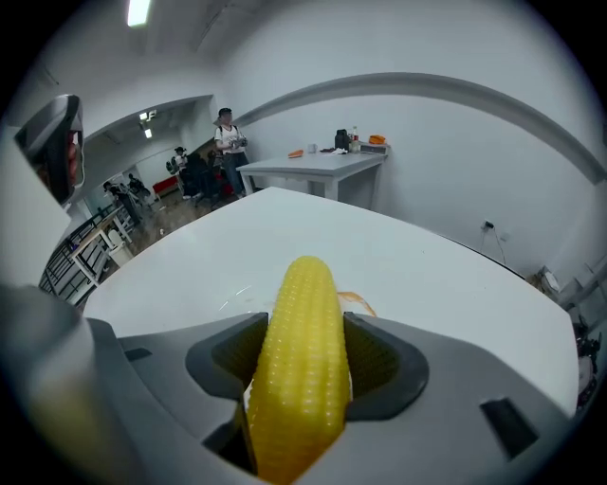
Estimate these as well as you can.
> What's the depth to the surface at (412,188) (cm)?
approximately 116.2 centimetres
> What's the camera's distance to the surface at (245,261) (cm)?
approximately 19.7 centimetres
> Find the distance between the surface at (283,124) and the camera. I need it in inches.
approximately 64.8 inches
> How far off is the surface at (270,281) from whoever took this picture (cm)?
approximately 16.8 centimetres
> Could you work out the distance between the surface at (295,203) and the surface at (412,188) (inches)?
approximately 56.6 inches
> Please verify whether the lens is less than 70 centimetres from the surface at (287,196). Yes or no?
yes
